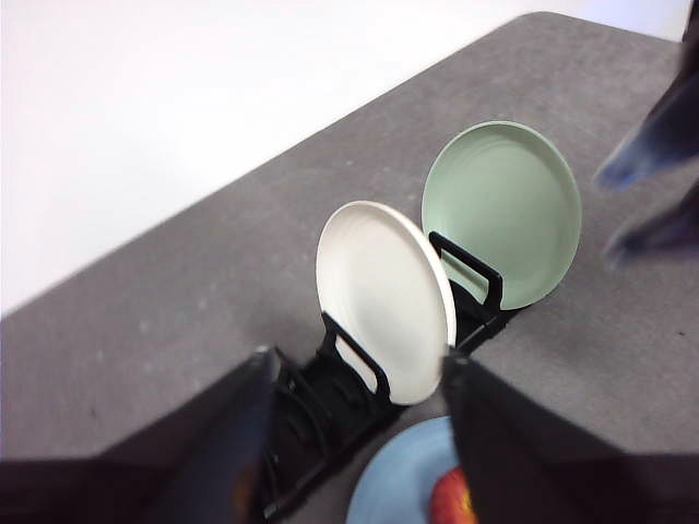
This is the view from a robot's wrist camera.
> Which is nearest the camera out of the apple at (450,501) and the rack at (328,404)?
That's the apple.
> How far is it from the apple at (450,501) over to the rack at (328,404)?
roughly 44.8 cm
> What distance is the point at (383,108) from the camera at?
That's 92.9 cm.
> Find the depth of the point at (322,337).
I'd estimate 60.0 cm.
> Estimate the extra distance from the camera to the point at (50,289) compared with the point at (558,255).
by 27.6 cm
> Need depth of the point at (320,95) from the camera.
88.4 cm, roughly.
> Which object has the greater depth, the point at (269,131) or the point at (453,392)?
Farther: the point at (269,131)
